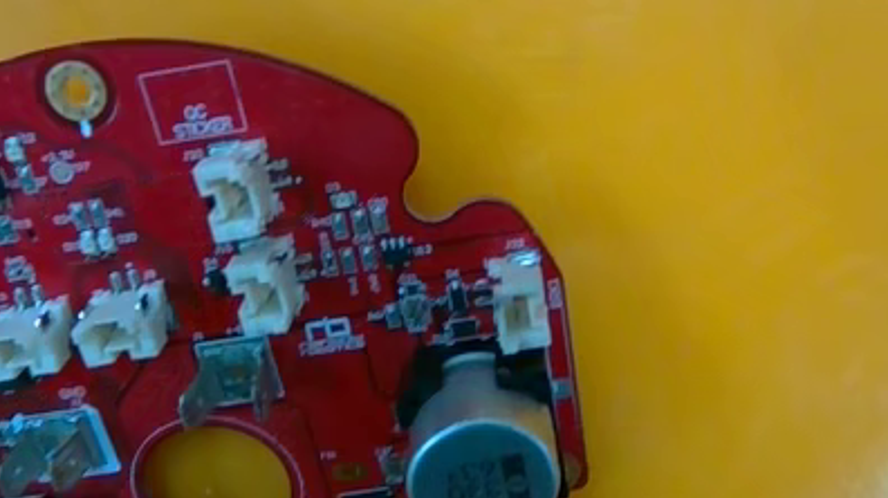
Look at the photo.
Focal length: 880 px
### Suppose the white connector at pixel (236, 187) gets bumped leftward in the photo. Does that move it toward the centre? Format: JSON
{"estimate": "no"}

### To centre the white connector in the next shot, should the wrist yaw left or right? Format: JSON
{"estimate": "left"}

